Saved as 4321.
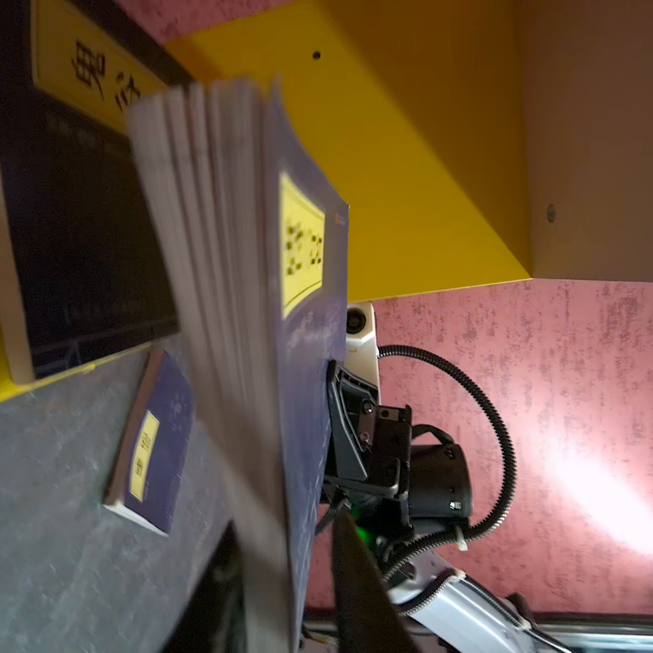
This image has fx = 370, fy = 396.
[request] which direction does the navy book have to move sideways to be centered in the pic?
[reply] right
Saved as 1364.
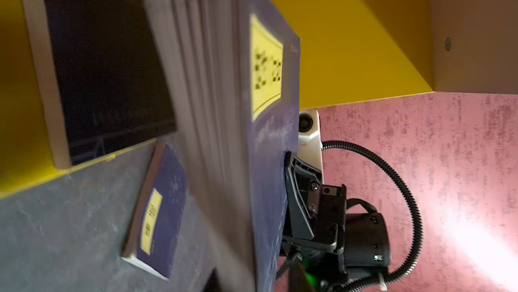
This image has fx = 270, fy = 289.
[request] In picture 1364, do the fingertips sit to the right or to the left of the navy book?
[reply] right
